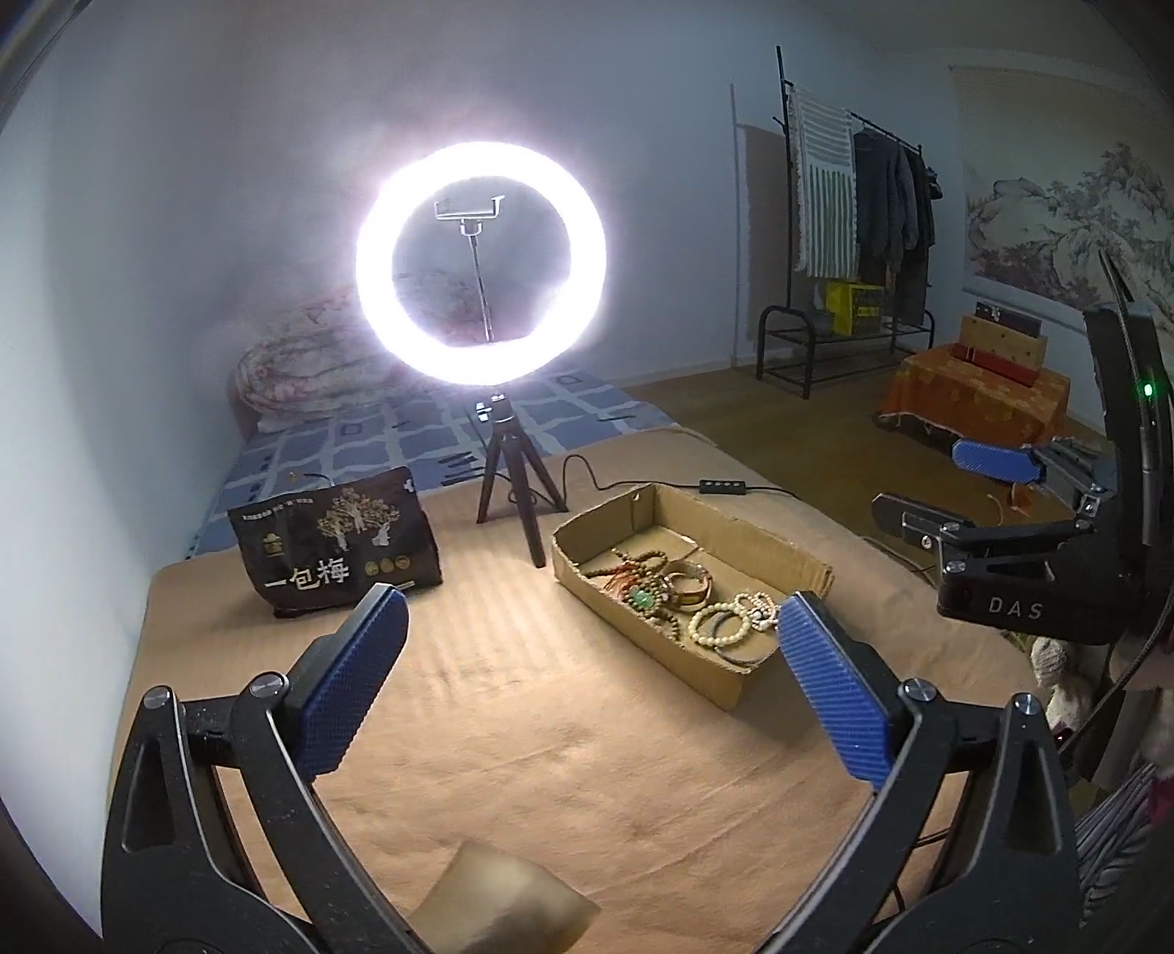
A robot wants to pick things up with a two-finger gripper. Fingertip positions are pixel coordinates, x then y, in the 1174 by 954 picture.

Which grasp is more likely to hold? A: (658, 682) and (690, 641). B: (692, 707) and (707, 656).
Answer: A

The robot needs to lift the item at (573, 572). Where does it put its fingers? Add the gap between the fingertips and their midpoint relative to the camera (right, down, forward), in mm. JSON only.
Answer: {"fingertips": [[635, 669], [668, 626]], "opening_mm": 56, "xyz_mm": [55, 158, 366]}

